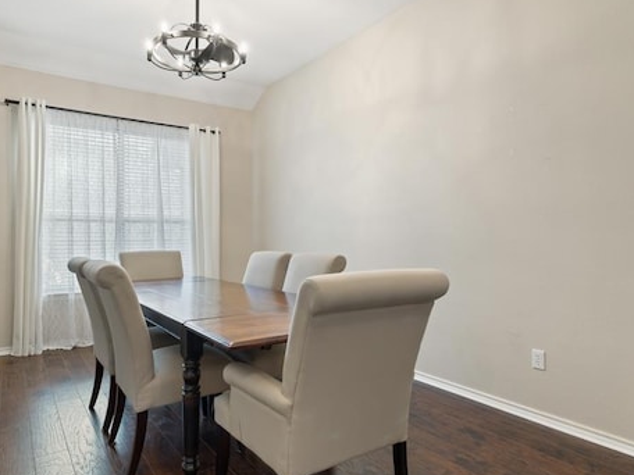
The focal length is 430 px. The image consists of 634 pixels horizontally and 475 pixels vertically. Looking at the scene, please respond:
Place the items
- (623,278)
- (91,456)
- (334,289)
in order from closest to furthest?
(334,289) < (91,456) < (623,278)

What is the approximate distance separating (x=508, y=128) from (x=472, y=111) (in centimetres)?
28

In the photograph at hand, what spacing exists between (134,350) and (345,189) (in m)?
2.50

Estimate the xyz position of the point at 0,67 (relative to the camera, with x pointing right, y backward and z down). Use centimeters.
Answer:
(-278, -345, -150)

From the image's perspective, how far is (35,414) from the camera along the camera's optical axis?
7.62ft

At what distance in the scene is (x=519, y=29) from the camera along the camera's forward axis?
2.65 metres

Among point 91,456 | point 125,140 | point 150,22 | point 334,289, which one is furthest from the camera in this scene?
point 125,140

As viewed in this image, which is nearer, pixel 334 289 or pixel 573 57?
pixel 334 289

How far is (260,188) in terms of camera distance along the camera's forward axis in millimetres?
4943

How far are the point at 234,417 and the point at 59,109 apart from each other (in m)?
3.52

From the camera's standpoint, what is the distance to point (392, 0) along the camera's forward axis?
3214mm

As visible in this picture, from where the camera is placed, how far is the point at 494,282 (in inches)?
109

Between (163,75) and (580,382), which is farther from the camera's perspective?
(163,75)

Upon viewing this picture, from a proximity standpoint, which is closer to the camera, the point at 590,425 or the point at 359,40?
the point at 590,425

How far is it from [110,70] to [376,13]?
2520mm

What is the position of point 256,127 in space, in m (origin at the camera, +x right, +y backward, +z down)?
(-0.74, -5.02, -1.32)

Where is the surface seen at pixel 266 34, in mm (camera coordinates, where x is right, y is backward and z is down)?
(-445, -3593, -1742)

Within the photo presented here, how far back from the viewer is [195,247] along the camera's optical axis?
4.50m

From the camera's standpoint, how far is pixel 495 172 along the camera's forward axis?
2.76 metres

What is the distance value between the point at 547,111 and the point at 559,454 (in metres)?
1.78

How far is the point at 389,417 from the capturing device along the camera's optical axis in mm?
1536

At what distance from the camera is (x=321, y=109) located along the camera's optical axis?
4.08m

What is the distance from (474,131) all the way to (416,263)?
0.98m
